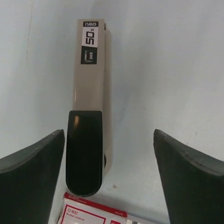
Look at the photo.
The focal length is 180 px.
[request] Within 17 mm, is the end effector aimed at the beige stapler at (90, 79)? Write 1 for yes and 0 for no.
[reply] 0
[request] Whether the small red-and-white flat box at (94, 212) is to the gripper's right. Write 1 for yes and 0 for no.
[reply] 0
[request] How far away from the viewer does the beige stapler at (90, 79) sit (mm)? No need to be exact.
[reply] about 141 mm
